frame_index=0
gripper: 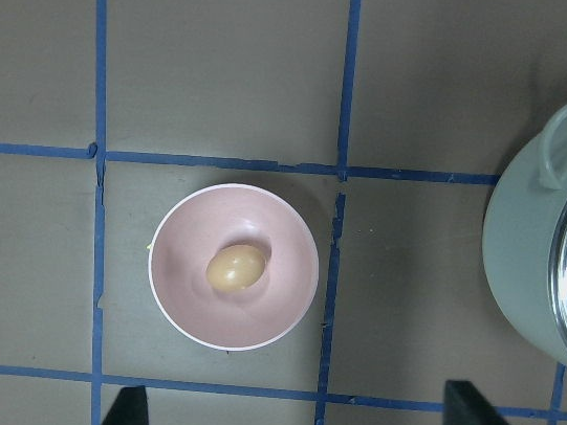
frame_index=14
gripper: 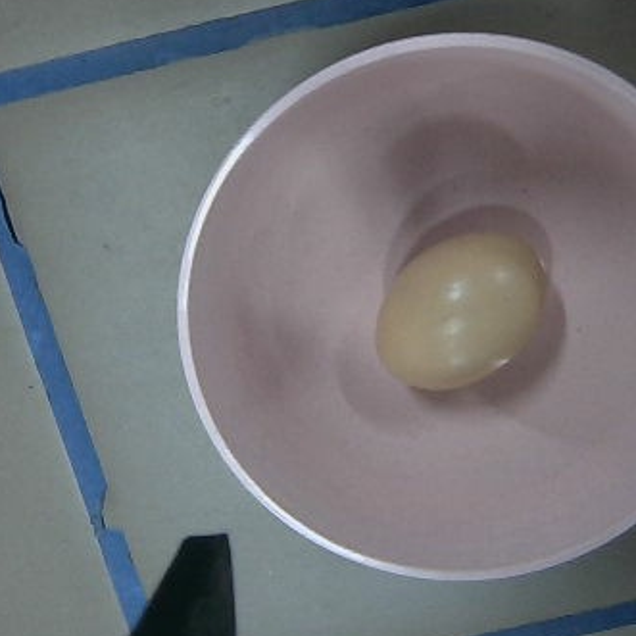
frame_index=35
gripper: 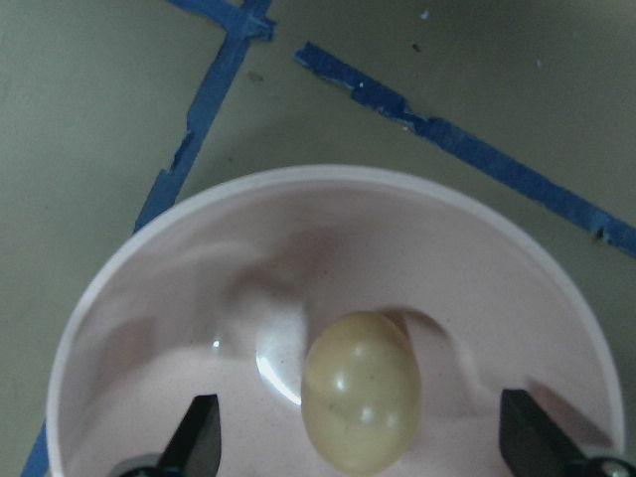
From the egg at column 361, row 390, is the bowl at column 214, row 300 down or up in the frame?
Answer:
up
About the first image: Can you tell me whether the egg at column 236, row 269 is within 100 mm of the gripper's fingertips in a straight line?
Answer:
no
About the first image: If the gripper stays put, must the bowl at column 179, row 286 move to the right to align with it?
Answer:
yes
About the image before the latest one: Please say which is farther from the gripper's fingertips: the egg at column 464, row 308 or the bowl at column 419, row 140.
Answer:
the bowl
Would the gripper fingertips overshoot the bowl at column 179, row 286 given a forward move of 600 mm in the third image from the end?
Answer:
yes
